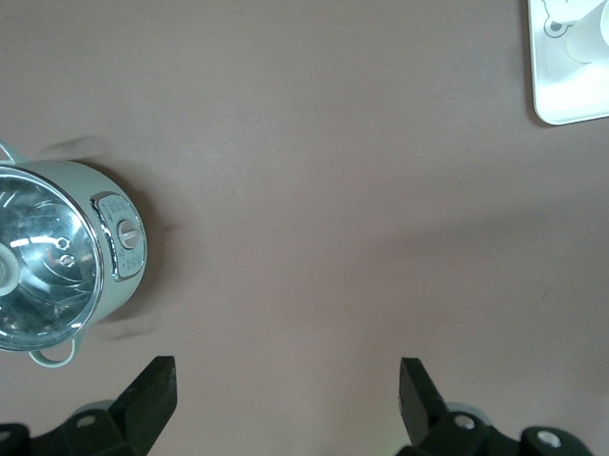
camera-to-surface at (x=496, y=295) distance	23 inches
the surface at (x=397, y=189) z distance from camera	22 inches
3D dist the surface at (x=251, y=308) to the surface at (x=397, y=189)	12 inches
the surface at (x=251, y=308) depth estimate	24 inches
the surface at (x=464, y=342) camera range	24 inches
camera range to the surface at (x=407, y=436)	25 inches
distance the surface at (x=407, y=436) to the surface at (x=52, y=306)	23 inches
